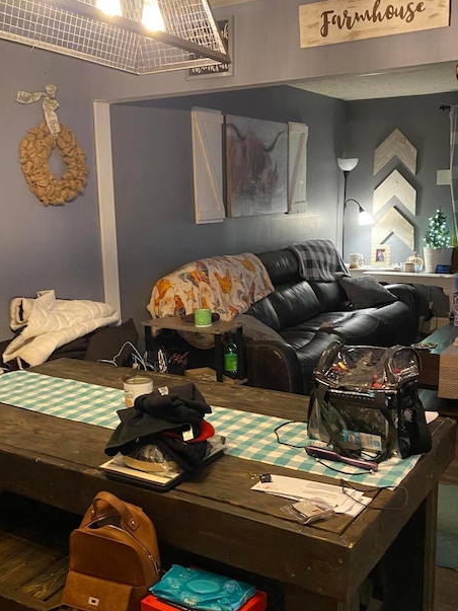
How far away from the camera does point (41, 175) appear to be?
3.56 m

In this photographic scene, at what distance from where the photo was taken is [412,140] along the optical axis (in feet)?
23.5

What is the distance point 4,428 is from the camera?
6.45 ft

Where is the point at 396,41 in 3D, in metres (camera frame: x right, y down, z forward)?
(0.67, -1.06, 2.78)

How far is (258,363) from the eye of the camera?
12.9 feet

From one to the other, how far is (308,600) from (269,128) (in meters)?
4.90

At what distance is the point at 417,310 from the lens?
618cm

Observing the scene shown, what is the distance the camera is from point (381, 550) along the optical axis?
147 centimetres

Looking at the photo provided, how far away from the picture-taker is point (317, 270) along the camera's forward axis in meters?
5.94

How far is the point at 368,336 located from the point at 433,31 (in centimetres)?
287

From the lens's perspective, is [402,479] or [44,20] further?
[44,20]

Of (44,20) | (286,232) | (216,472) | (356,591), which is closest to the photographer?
(356,591)

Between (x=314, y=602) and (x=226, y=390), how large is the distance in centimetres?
96

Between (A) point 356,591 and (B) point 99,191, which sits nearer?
(A) point 356,591

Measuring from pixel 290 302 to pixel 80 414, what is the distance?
337 centimetres

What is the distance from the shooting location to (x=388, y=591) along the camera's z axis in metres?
2.01

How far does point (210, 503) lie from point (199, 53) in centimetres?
125

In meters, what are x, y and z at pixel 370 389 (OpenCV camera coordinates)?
(0.34, 0.21, 1.65)

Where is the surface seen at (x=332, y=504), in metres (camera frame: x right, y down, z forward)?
(0.23, 0.43, 1.47)

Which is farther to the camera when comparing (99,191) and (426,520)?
(99,191)

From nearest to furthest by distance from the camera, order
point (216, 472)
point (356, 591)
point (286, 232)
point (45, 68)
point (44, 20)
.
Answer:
point (356, 591) < point (216, 472) < point (44, 20) < point (45, 68) < point (286, 232)

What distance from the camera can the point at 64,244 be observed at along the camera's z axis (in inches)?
149

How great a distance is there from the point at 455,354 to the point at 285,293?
5.26 feet
